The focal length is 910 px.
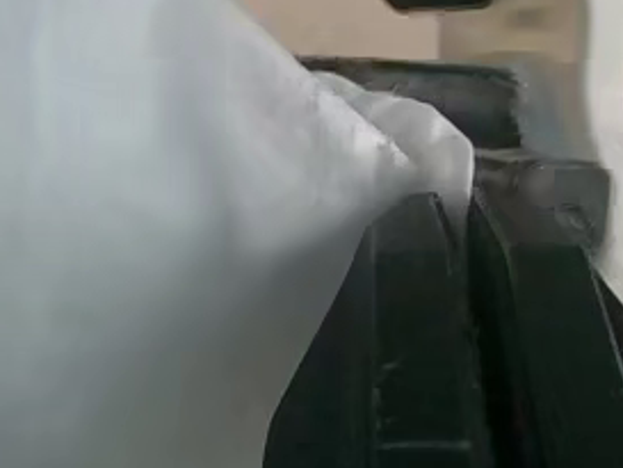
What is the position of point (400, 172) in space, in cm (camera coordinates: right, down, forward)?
(1.1, -0.8, 11.2)

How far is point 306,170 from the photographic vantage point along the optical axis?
11.0 centimetres

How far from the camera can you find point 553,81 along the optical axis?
142mm

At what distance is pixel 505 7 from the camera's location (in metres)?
0.14

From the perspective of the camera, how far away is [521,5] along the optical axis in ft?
0.47

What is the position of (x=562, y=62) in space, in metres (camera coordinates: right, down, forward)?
(0.040, -0.028, 0.141)

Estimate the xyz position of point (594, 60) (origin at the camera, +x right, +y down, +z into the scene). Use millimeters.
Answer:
(44, -27, 137)

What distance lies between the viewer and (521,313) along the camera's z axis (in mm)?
69

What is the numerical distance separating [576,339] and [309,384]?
0.067 feet

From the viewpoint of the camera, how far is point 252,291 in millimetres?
102

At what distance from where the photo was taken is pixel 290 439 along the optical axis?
64mm

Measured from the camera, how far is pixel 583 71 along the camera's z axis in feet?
0.45

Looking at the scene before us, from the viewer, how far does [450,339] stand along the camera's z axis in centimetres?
6.8
